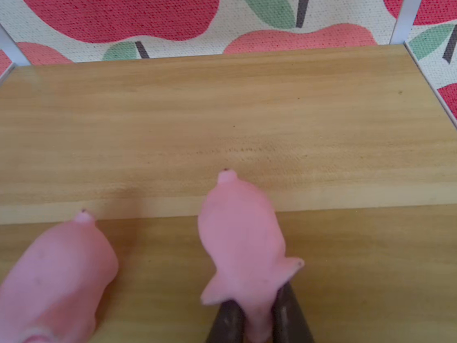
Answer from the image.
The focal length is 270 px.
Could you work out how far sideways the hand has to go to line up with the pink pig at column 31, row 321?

6.4 centimeters to the left to line up with the pink pig at column 31, row 321.

